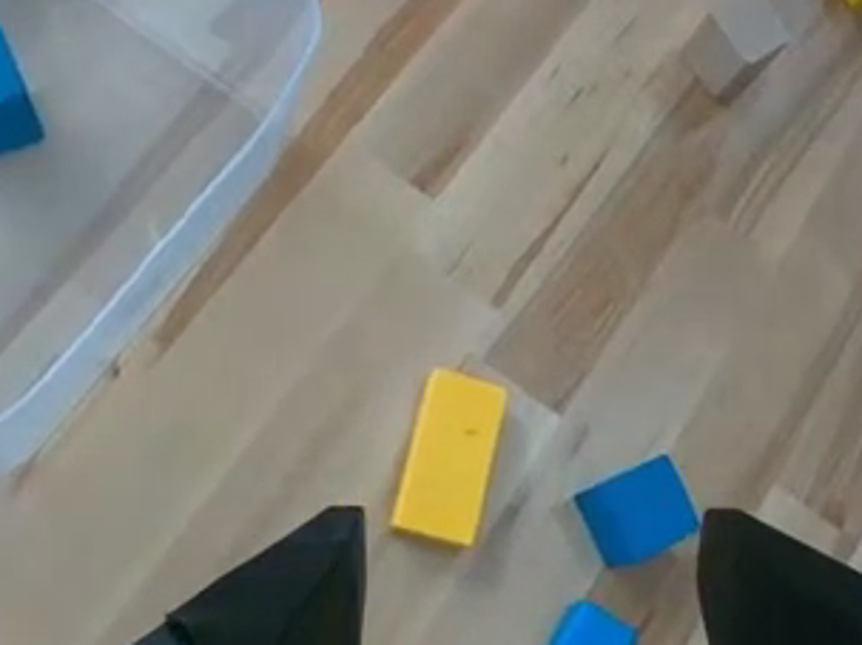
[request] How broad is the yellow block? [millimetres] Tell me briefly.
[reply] Approximately 32 mm.
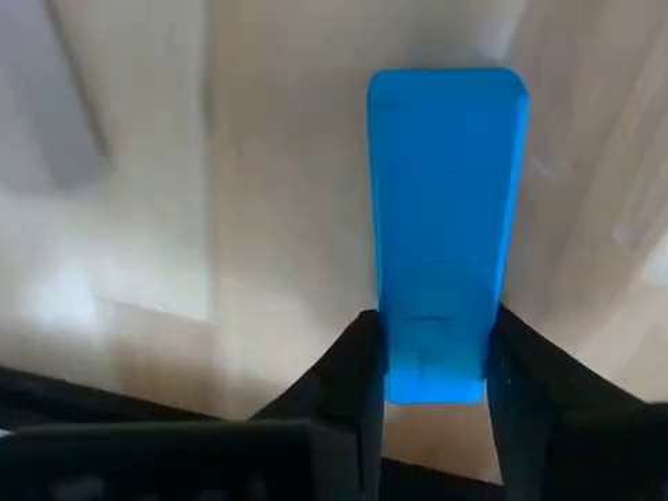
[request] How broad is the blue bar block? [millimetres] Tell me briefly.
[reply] Approximately 23 mm.
